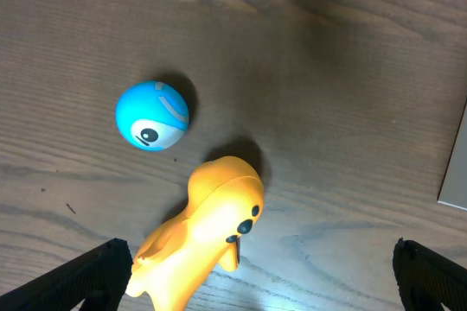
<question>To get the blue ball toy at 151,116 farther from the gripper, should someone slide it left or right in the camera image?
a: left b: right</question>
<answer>a</answer>
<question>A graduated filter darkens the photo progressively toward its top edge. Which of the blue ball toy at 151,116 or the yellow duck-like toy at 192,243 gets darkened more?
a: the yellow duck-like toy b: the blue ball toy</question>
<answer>b</answer>
